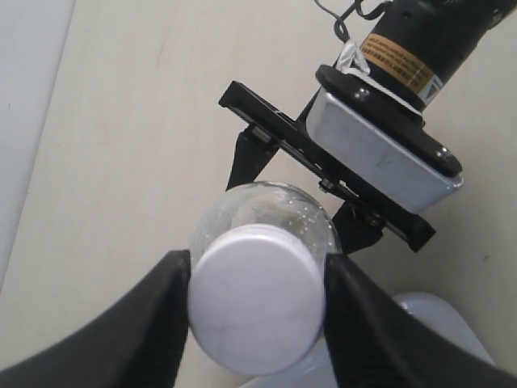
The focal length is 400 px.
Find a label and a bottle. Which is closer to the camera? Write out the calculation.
Label: pixel (381, 52), depth ≈ 22.8 cm
Bottle: pixel (261, 246), depth ≈ 10.4 cm
Comparison: 10.4 < 22.8
Answer: bottle
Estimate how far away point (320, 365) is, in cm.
29.3
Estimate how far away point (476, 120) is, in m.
0.30
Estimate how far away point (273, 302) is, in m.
0.10
